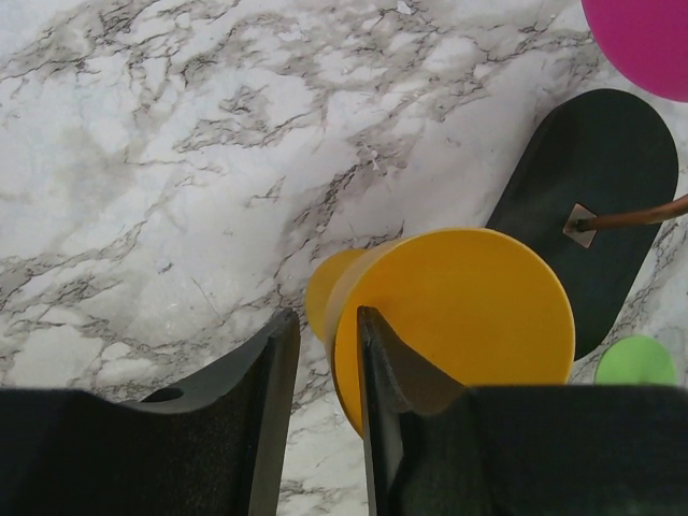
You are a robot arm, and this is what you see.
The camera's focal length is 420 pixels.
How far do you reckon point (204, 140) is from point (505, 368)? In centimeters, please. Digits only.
23.3
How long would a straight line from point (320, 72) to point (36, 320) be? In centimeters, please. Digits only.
24.9
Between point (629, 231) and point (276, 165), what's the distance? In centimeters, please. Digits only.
26.8
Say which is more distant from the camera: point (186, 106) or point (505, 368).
point (186, 106)
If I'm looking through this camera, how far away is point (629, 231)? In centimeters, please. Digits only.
31.7
